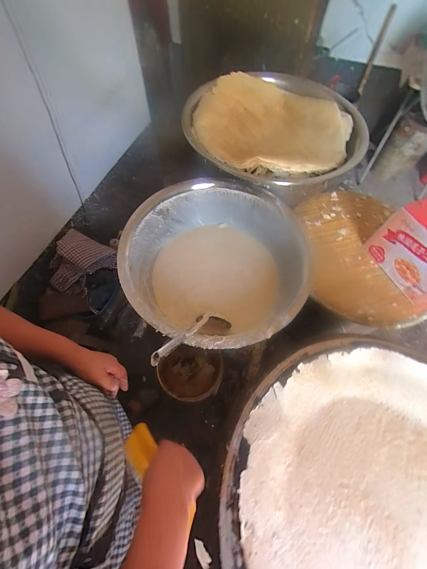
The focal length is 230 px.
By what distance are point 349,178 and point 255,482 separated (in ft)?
6.874

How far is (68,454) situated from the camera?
23.3cm

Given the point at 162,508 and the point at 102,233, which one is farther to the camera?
the point at 102,233

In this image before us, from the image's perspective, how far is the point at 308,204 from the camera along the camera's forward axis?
976mm

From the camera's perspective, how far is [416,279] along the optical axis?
75.3cm

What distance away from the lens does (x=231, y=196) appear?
2.693ft

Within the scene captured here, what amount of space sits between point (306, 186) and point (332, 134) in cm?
33.3

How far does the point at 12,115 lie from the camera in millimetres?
664

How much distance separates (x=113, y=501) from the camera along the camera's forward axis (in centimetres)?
33.3

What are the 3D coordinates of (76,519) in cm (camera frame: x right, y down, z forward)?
(-13.6, 23.3, 23.1)

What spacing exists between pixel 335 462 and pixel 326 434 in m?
0.044

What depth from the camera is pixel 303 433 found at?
1.466 feet

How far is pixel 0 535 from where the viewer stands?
153mm

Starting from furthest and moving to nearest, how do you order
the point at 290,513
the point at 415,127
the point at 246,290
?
the point at 415,127, the point at 246,290, the point at 290,513

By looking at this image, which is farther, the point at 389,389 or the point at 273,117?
the point at 273,117

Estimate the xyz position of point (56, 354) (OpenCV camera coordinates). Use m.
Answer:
(-0.259, 0.116, 0.384)

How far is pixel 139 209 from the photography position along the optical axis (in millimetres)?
727

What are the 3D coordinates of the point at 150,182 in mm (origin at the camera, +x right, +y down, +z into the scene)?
(-351, -573, 1304)

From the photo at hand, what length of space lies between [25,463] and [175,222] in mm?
759

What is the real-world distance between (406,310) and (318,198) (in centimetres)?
53.9

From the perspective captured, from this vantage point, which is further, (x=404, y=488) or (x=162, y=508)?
(x=404, y=488)

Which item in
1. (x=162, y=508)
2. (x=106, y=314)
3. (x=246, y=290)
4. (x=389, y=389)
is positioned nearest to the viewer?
(x=162, y=508)

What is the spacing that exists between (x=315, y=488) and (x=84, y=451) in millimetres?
394
